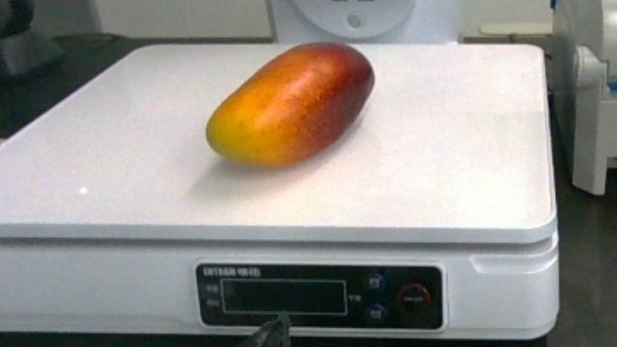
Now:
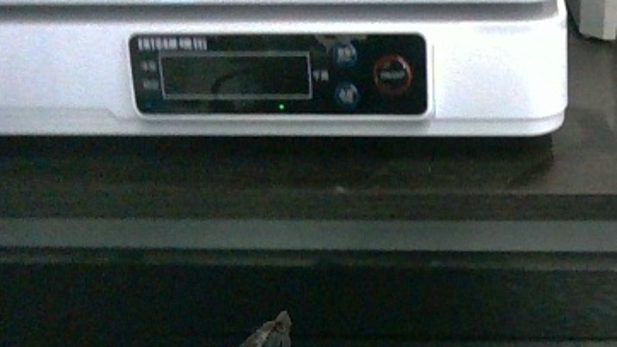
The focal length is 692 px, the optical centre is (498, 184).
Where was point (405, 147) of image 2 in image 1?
[424, 343]
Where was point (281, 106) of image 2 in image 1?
[321, 321]
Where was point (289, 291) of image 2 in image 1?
out of view
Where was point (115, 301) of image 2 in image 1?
out of view
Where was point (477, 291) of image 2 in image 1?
out of view
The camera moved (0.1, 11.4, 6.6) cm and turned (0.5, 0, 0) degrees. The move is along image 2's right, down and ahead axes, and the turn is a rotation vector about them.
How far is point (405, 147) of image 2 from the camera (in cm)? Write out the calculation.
Same point in image 1: (424, 343)
Lens distortion: small
Without the rotation = (424, 343) rotated by (-0.5, 0, 0) degrees = (424, 349)
Disparity in y = 349 - 147 = 202 px
Pixels from centre = 349 - 184 = 165 px
Depth = (focal length * move down - pixels from centre * move ahead) / disparity = (692 * 11.4 - 165 * 6.6) / 202 = (7888.8 - 1089) / 202 = 6799.8 / 202 = 33.7 cm
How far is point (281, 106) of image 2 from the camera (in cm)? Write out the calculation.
Same point in image 1: (321, 321)
Lens distortion: small
Without the rotation = (321, 321) rotated by (-0.5, 0, 0) degrees = (321, 327)
Disparity in y = 327 - 106 = 221 px
Pixels from centre = 327 - 184 = 143 px
Depth = (focal length * move down - pixels from centre * move ahead) / disparity = (692 * 11.4 - 143 * 6.6) / 221 = (7888.8 - 943.8) / 221 = 6945 / 221 = 31.4 cm
